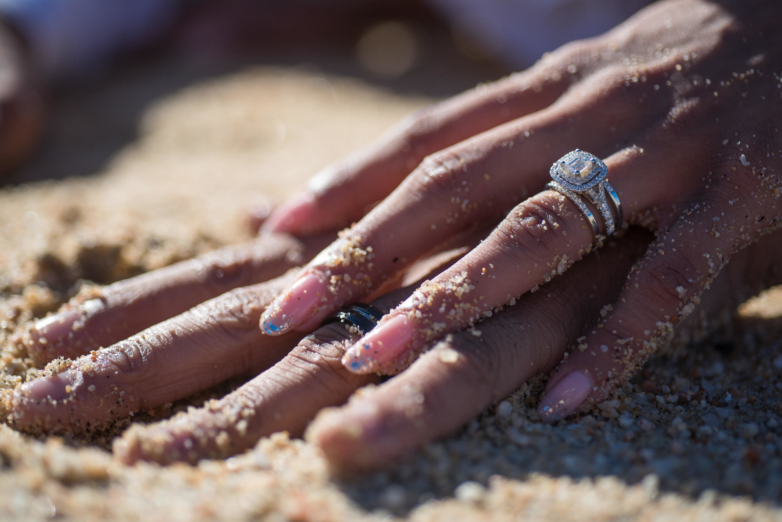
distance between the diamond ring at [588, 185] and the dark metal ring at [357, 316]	6.2 centimetres
